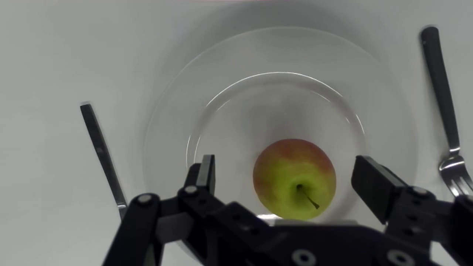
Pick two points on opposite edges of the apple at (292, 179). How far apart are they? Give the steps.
Actual size ≈ 6.4 cm
Edges: (252, 179), (336, 179)
Size in the image = 336 - 252 = 84 px
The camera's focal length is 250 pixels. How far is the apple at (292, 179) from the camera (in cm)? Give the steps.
Depth = focal length * actual size / size in the image = 250 * 6.4 / 84 = 19.0 cm
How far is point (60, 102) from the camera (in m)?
0.254
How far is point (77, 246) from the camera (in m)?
0.291
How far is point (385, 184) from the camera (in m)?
0.123
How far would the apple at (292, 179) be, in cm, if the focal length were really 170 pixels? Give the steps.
Depth = focal length * actual size / size in the image = 170 * 6.4 / 84 = 13.0 cm
